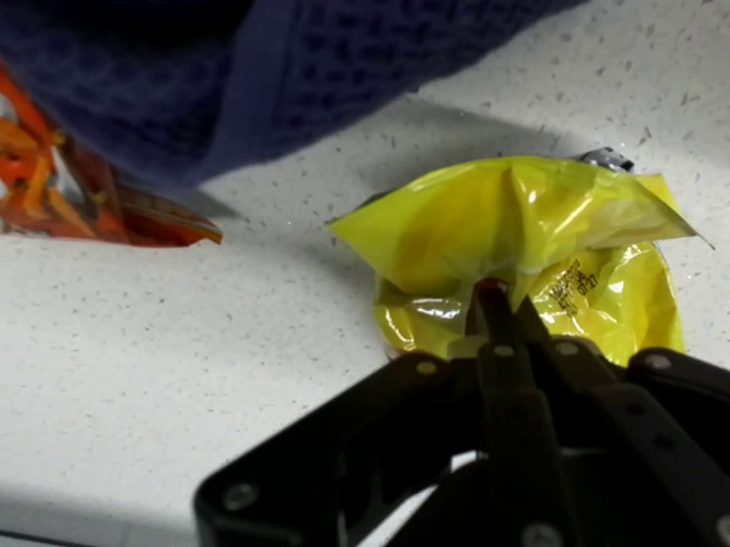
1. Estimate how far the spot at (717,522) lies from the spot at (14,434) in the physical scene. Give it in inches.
14.9
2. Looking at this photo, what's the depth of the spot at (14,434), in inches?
13.6
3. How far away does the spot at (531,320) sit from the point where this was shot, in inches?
5.7
